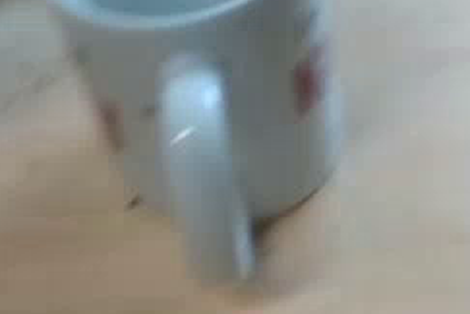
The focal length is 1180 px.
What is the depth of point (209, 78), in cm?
31.4
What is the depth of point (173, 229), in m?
0.384
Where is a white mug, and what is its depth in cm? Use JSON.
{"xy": [198, 24], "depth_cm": 30.8}
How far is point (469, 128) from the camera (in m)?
0.385
